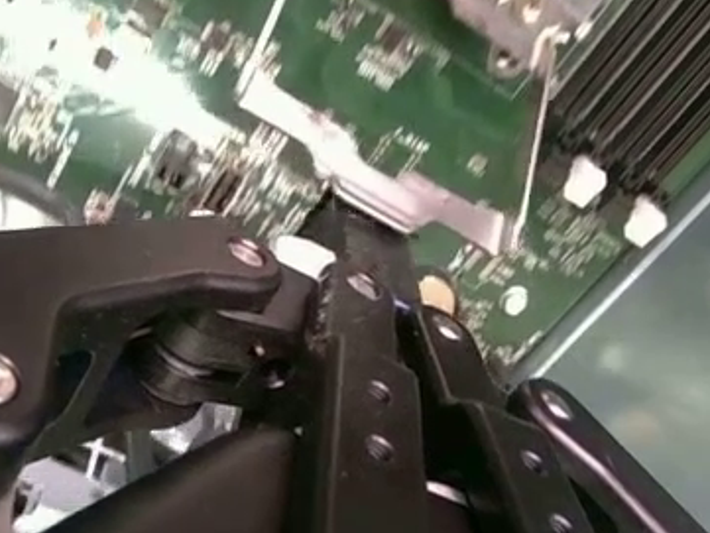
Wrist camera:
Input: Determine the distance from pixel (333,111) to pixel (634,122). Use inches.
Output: Around 2.9 in.
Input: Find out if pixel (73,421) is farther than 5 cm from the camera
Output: yep
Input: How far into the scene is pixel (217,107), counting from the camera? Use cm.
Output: The camera is 19.0 cm from pixel (217,107).
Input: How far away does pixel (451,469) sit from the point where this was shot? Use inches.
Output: Close to 4.0 in.
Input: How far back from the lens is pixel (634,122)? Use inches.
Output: About 7.7 in from the camera.
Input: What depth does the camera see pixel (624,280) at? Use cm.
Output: It's roughly 21.6 cm from the lens.
